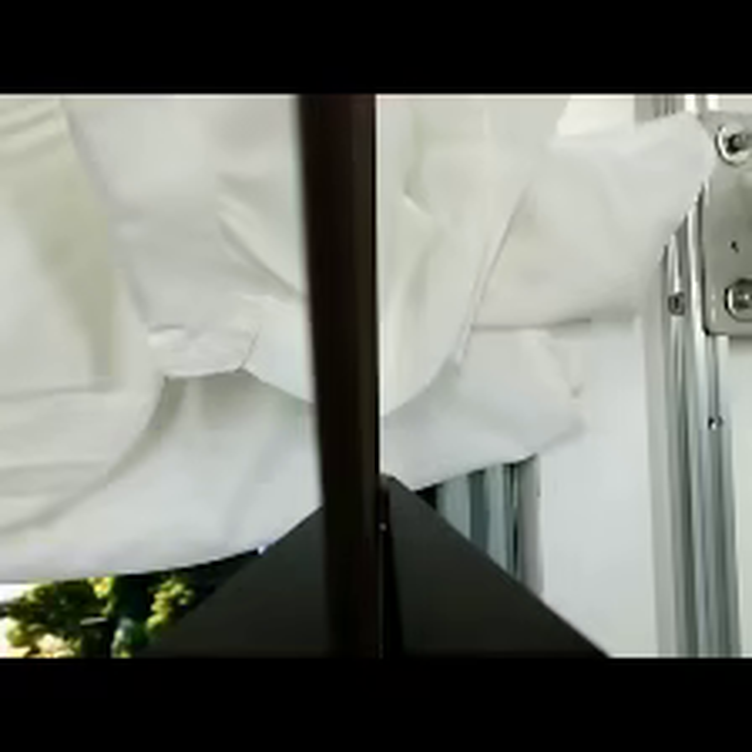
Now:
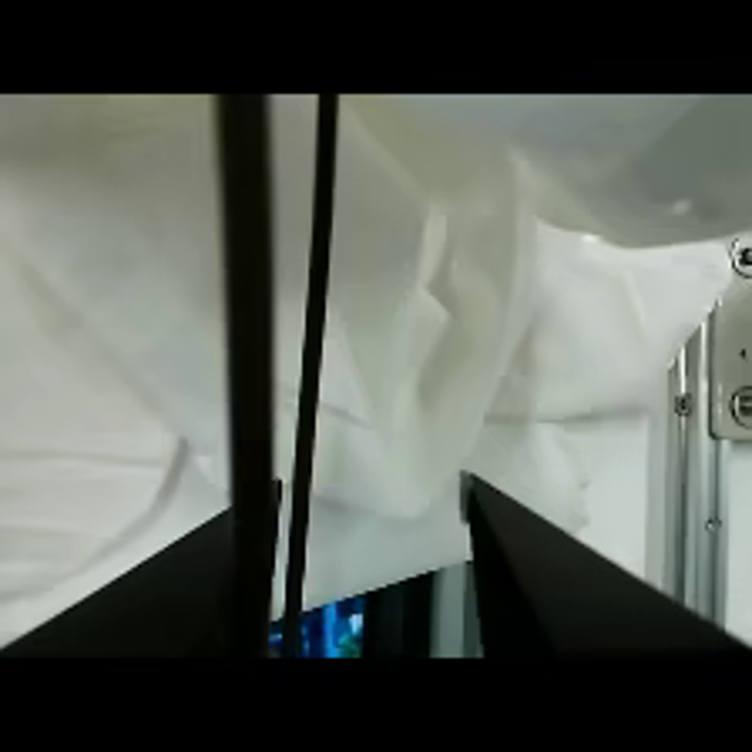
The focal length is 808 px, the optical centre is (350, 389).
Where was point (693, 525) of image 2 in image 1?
[694, 424]
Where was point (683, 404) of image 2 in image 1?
[676, 303]
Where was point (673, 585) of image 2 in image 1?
[678, 487]
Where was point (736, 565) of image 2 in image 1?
[742, 462]
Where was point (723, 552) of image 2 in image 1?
[727, 450]
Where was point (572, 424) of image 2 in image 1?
[561, 329]
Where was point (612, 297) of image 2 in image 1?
[592, 193]
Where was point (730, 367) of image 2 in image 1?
[721, 261]
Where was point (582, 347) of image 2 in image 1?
[565, 247]
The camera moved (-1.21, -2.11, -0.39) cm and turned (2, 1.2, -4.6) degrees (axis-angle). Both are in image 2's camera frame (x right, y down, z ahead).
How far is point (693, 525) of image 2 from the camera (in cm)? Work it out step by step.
Match in image 1: (694, 424)
Lens distortion: small
Without the rotation = (694, 424) rotated by (-2, -1.2, 4.6) degrees = (670, 479)
Parallax in y = 479 − 525 = -46 px
Pixels from centre = 479 − 389 = 90 px
Depth = (focal length × move down − pixels from centre × move ahead) / parallax = (808 × (-2.11) − 90 × (-0.39)) / (-46) = (-1704.88 − (-35.1)) / (-46) = -1669.78 / (-46) = 36.3 cm
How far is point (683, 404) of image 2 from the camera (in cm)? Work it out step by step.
Match in image 1: (676, 303)
Lens distortion: small
Without the rotation = (676, 303) rotated by (-2, -1.2, 4.6) degrees = (660, 357)
Parallax in y = 357 − 404 = -47 px
Pixels from centre = 357 − 389 = -32 px
Depth = (focal length × move down − pixels from centre × move ahead) / parallax = (808 × (-2.11) − (-32) × (-0.39)) / (-47) = (-1704.88 − 12.48) / (-47) = -1717.36 / (-47) = 36.5 cm
